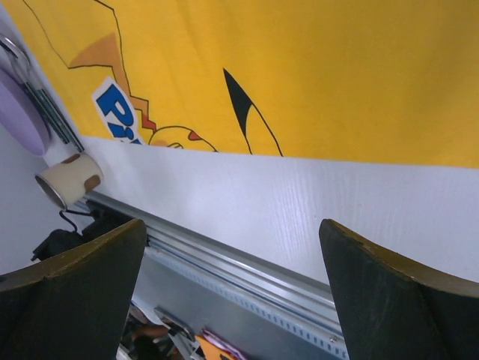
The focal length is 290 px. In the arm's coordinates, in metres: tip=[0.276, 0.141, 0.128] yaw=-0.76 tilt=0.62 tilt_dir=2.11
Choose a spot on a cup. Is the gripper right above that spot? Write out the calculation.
Cup: at (69, 181)
Going straight down, the gripper lands at: (318, 129)
Offset right in the picture: about -0.381 m
Offset up in the picture: about -0.209 m
Picture right, in the arm's axes = (cos(yaw), sin(yaw)) = (cos(-0.76), sin(-0.76)) = (0.725, -0.689)
Picture up, in the arm's axes = (-sin(yaw), cos(yaw)) = (0.689, 0.725)
Move = offset right * picture right + offset up * picture up = -0.381 * (0.725, -0.689) + (-0.209) * (0.689, 0.725) = (-0.420, 0.111) m
Goal = tip + move = (0.276, 0.141) + (-0.420, 0.111) = (-0.144, 0.252) m
Distance to move = sqrt((-0.420)^2 + 0.111^2) = 0.434 m
Lined up (within 0.02 m)? 0.434 >= 0.02, so no
